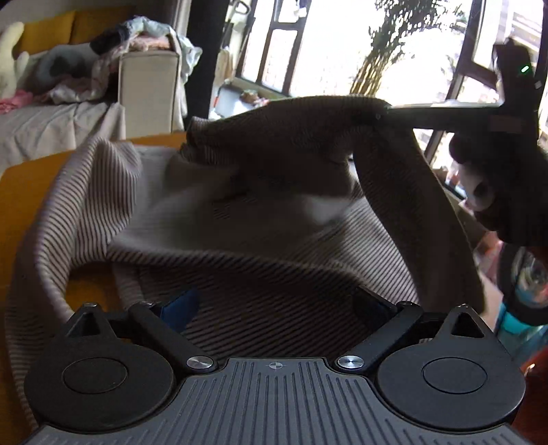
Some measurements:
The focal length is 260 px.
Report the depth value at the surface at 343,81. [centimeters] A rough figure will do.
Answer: approx. 228 cm
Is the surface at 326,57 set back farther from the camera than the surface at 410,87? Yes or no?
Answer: yes
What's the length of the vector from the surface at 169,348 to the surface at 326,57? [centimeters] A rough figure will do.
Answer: approx. 303 cm
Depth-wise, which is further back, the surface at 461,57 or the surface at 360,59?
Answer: the surface at 360,59
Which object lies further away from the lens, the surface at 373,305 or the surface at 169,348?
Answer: the surface at 373,305
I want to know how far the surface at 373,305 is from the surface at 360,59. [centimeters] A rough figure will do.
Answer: approx. 265 cm
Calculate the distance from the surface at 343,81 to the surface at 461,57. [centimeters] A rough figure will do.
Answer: approx. 130 cm
